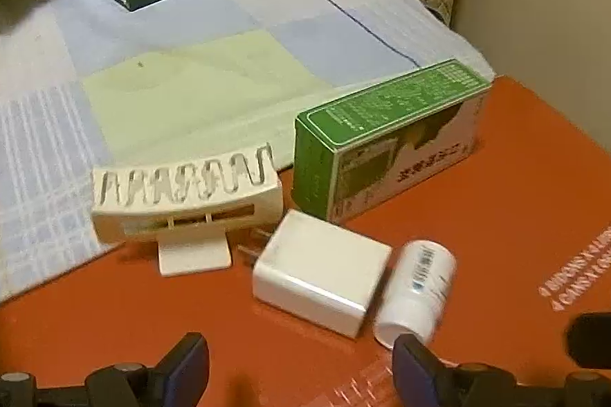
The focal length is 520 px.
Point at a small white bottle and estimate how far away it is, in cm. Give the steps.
Position in the image: (415, 290)
Opposite edges: (384, 287), (444, 305)
Size in pixels = √((444 − 384)² + (305 − 287)²) = 63 px
True size ≈ 2.7 cm
Depth = focal length × true size ÷ size in pixels = 520 × 2.7 ÷ 63 = 22.3 cm
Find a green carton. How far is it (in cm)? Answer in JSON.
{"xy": [384, 145], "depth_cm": 24.4}
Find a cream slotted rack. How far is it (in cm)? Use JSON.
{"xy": [186, 194], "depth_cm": 22.0}
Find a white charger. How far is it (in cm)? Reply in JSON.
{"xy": [320, 281], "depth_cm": 21.6}
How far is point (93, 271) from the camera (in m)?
0.237
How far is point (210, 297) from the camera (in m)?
0.235
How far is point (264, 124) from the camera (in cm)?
30.9
